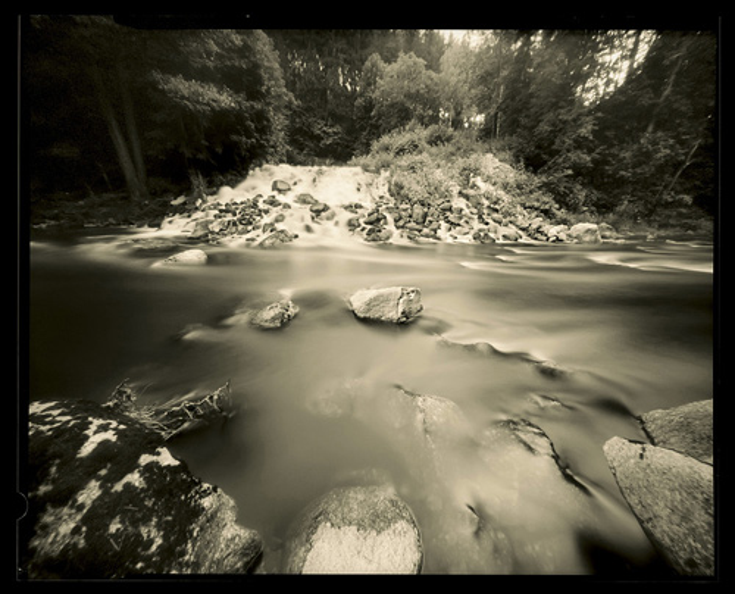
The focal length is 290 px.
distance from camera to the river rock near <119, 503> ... 111.6 cm.
